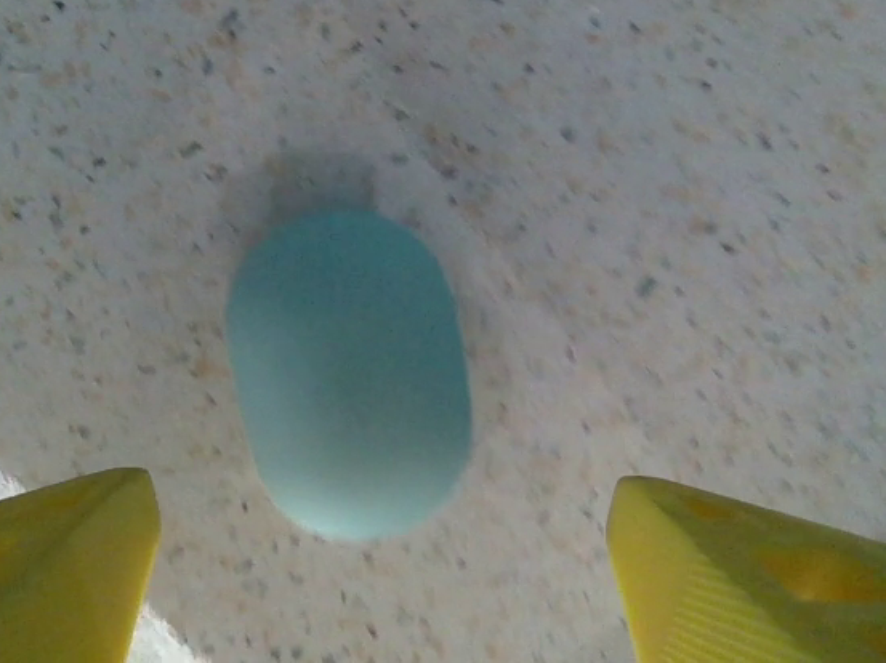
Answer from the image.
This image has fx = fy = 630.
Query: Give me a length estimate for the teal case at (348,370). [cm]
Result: close to 6.0 centimeters
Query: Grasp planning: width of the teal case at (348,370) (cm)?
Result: Roughly 4.0 centimeters.
